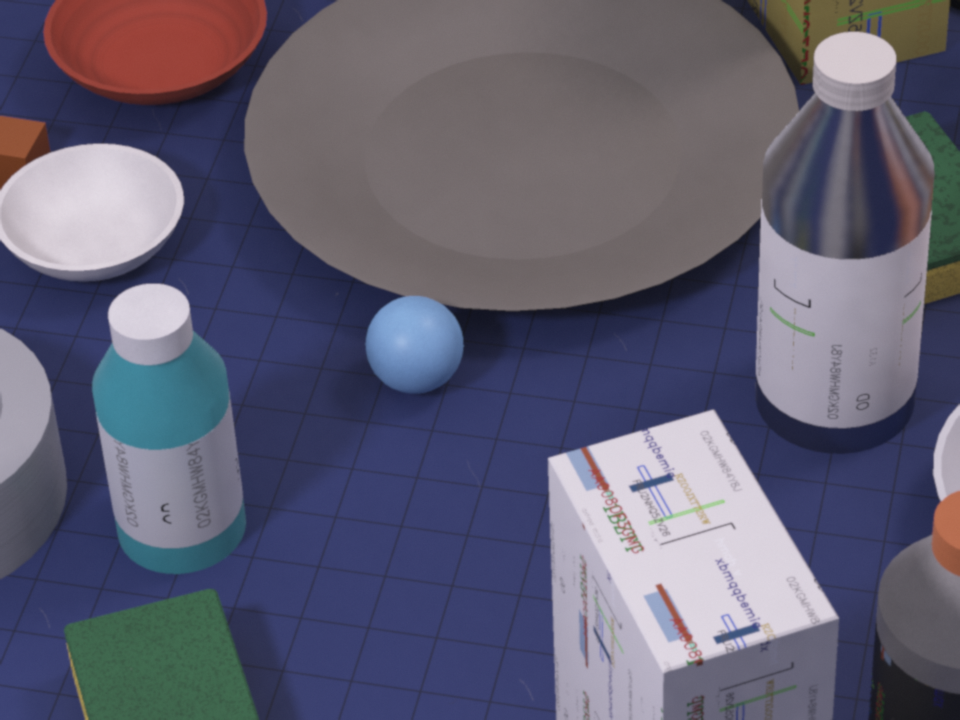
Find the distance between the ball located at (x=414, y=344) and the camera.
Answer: Around 1.3 metres.
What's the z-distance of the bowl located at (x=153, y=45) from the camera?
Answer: Around 1.4 metres.
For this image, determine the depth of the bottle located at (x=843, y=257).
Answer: Around 1.2 metres.
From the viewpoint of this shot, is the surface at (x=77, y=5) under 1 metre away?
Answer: No.
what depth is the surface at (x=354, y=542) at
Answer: Around 1.2 metres.
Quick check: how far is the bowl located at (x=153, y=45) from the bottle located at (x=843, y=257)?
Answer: Around 0.4 metres.
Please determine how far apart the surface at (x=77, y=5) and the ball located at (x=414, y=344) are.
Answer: Around 0.3 metres.
